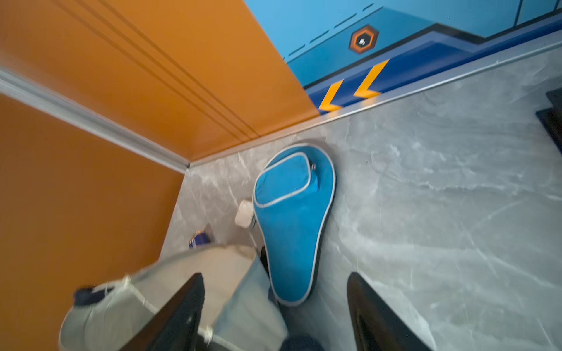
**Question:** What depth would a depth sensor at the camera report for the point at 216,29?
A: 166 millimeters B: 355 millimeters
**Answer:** B

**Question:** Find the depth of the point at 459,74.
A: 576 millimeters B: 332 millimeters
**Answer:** B

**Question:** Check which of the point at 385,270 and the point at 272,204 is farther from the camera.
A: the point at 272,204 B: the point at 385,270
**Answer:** A

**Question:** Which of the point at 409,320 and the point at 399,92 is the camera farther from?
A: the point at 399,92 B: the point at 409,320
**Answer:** A

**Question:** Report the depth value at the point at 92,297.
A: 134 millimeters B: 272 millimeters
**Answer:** B

